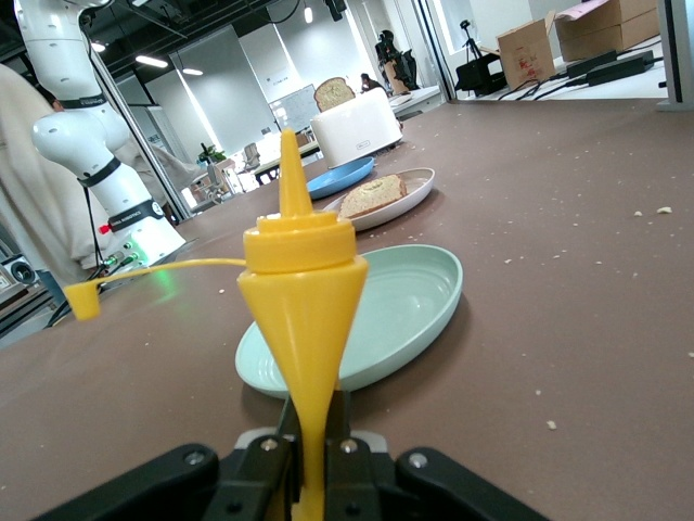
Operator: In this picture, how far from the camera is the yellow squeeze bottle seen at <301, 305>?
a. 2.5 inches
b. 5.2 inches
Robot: b.
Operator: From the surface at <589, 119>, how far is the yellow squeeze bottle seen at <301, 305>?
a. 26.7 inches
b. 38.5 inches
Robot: a.
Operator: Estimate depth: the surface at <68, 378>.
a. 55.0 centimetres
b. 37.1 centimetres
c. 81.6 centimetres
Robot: a.
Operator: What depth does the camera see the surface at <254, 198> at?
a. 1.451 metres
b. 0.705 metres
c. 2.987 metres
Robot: a.
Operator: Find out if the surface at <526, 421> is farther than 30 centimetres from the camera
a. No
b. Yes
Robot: a.
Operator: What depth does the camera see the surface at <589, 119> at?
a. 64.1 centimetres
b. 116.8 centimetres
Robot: a.
